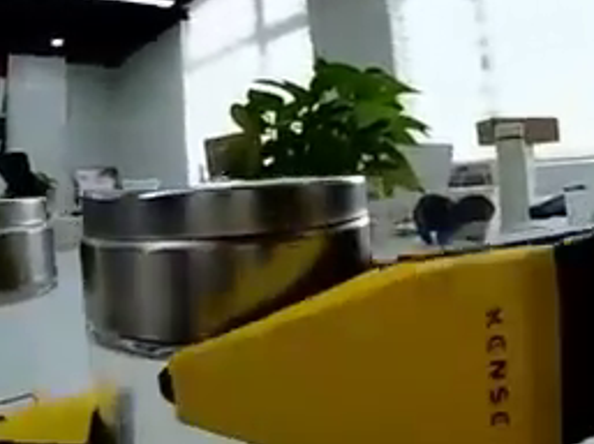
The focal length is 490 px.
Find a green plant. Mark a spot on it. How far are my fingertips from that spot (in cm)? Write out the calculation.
Where the fingertips would meet: at (236, 372), depth ≈ 12.4 cm
Green plant: at (340, 121), depth ≈ 85.4 cm
Ahead = object depth - fingertip depth = 85.4 - 12.4 = 73.0 cm
Right of the fingertips ≈ 17.2 cm
Down from the fingertips ≈ -16.4 cm
Straight-line distance = sqrt(ahead^2 + right^2 + down^2) = sqrt(73.0^2 + 17.2^2 + (-16.4)^2) = 76.8 cm
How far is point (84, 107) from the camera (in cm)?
521.7
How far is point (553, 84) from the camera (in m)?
1.913
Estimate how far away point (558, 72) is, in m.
1.885
